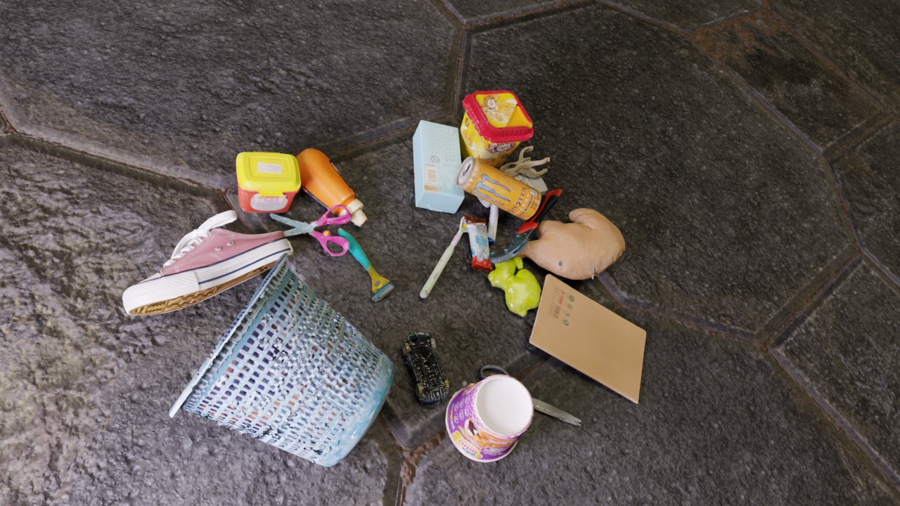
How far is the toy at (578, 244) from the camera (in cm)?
113.0
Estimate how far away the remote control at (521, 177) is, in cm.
120.7
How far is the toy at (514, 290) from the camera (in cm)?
106.7
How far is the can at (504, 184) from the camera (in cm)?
111.2
